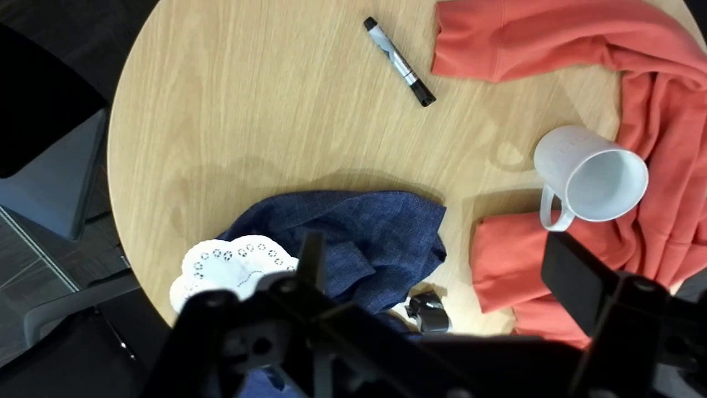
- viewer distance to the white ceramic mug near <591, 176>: 0.522 metres.
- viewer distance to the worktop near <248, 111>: 0.561 metres.
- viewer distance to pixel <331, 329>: 0.089 metres.
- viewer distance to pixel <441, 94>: 0.537 metres.
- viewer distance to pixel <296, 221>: 0.587 metres.
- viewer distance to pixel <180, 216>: 0.633 metres.
